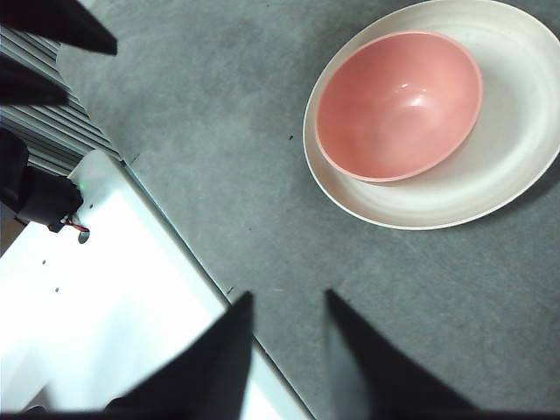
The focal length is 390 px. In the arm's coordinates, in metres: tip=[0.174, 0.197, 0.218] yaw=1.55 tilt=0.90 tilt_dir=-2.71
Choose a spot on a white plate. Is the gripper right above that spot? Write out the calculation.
White plate: pixel (512, 144)
Where the gripper would land: (416, 348)
Offset right in the picture ≈ 0.087 m
Offset up in the picture ≈ 0.140 m
Picture right, in the arm's axes = (cos(yaw), sin(yaw)) = (cos(1.55), sin(1.55)) = (0.021, 1.000)
Picture up, in the arm's axes = (-sin(yaw), cos(yaw)) = (-1.000, 0.021)
Move = offset right × picture right + offset up × picture up = 0.087 × (0.021, 1.000) + 0.140 × (-1.000, 0.021) = (-0.138, 0.090) m
New position = tip + move = (0.174, 0.197) + (-0.138, 0.090) = (0.036, 0.287) m
Length of the move = √((-0.138)² + 0.090²) = 0.165 m
Lined up (within 0.02 m)? 0.165 ≥ 0.02, so no
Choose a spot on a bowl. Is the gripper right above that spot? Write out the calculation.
Bowl: pixel (399, 105)
Where the gripper would land: (416, 348)
Offset right in the picture ≈ 0.013 m (measured parallel to the ground, though from here the point appears left of the landing spot)
Offset up in the picture ≈ 0.196 m
Picture right, in the arm's axes = (cos(yaw), sin(yaw)) = (cos(1.55), sin(1.55)) = (0.021, 1.000)
Picture up, in the arm's axes = (-sin(yaw), cos(yaw)) = (-1.000, 0.021)
Move = offset right × picture right + offset up × picture up = 0.013 × (0.021, 1.000) + 0.196 × (-1.000, 0.021) = (-0.196, 0.017) m
New position = tip + move = (0.174, 0.197) + (-0.196, 0.017) = (-0.022, 0.214) m
Length of the move = √((-0.196)² + 0.017²) = 0.197 m
Lined up (within 0.02 m)? 0.197 ≥ 0.02, so no
